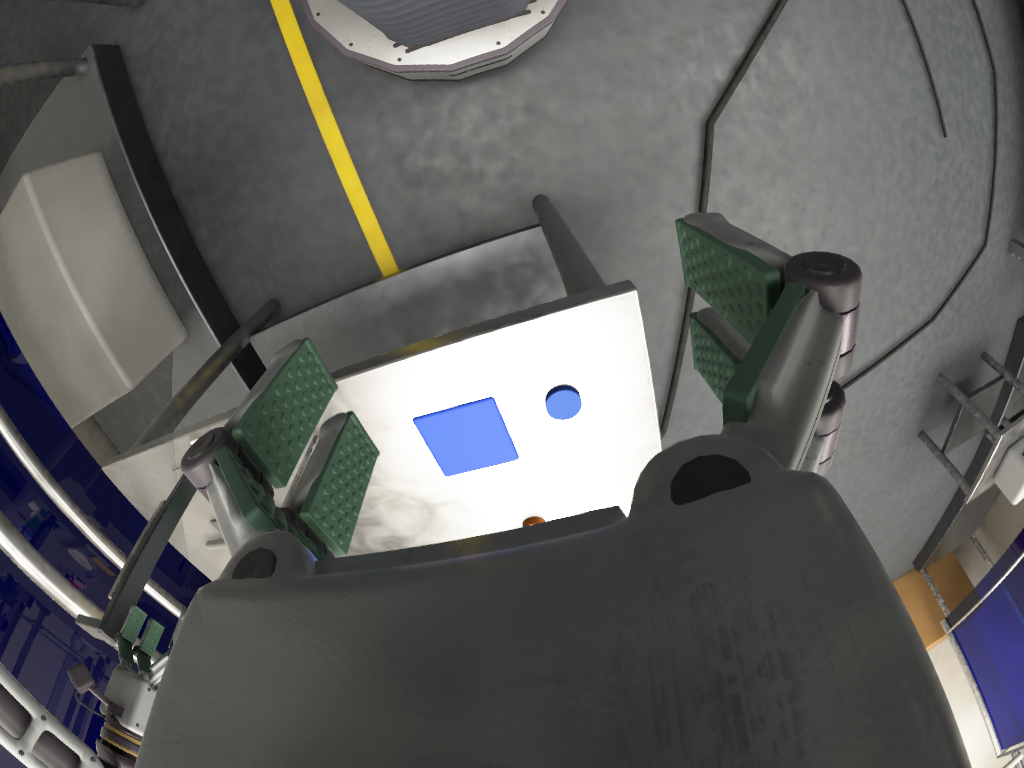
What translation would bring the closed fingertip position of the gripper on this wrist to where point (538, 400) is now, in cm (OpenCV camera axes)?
(3.1, 2.9, 34.6)

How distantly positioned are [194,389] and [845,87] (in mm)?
1979

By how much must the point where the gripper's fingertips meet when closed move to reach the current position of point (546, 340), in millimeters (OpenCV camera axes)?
(36, -33, 305)

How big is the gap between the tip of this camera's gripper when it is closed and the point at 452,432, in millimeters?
375

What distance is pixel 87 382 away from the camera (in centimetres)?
81.7

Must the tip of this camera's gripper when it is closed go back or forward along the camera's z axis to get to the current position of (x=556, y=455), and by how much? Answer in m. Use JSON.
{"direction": "forward", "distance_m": 0.393}

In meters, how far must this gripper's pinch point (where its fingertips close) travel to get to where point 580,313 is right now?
0.303

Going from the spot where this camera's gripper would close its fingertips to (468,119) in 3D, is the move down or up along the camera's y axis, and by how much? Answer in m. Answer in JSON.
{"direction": "up", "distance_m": 0.659}

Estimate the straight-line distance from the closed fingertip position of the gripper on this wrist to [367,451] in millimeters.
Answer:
60

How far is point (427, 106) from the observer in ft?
3.038

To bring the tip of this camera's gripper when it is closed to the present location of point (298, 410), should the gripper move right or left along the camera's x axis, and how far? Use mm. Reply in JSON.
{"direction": "left", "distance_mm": 58}

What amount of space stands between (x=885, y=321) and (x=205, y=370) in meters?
2.288

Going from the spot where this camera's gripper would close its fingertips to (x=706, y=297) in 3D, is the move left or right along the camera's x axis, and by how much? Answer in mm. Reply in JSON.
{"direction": "right", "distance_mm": 52}

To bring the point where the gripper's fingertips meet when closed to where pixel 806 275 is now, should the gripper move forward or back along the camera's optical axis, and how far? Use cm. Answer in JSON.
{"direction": "back", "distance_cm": 6.7}

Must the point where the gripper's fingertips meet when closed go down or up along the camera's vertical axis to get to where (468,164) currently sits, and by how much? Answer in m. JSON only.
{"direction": "up", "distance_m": 0.558}

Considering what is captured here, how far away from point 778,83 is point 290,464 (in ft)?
4.645

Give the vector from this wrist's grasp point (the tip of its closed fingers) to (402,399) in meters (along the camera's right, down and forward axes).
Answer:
(-0.120, 0.028, 0.341)

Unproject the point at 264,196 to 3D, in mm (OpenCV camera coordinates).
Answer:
(-710, -538, 1020)

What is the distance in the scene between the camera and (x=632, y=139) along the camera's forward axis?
0.982 metres

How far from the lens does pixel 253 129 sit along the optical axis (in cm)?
90.7
